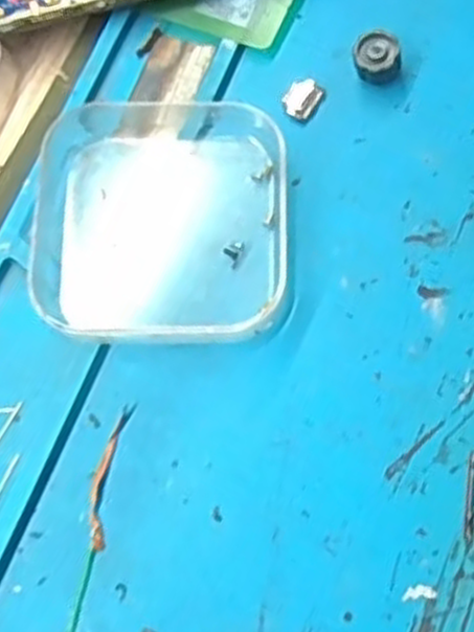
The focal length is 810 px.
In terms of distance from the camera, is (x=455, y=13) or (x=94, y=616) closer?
(x=94, y=616)

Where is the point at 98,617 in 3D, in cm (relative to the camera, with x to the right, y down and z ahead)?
(-3.1, 6.9, 19.6)

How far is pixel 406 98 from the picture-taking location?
0.224 meters

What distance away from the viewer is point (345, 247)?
21.5 cm

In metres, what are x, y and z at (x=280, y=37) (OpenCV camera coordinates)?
(0.013, -0.082, 0.236)

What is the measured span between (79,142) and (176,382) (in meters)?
0.074

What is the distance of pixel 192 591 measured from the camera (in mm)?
195

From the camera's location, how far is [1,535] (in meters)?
0.205

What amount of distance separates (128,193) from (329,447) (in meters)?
0.087

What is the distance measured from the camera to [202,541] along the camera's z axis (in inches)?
7.77

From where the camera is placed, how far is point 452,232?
210 millimetres

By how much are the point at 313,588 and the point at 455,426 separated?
5.1cm

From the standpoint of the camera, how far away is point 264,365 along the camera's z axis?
20.8 centimetres

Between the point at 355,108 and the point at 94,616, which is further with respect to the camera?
the point at 355,108

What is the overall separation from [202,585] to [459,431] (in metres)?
0.071

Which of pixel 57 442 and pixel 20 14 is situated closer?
pixel 57 442

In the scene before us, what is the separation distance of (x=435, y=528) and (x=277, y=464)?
1.60 inches

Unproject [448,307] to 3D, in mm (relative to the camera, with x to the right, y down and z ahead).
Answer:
(54, -2, 204)

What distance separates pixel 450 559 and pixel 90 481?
0.089 m

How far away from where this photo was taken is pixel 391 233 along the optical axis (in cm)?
21.3

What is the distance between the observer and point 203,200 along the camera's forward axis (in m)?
0.223
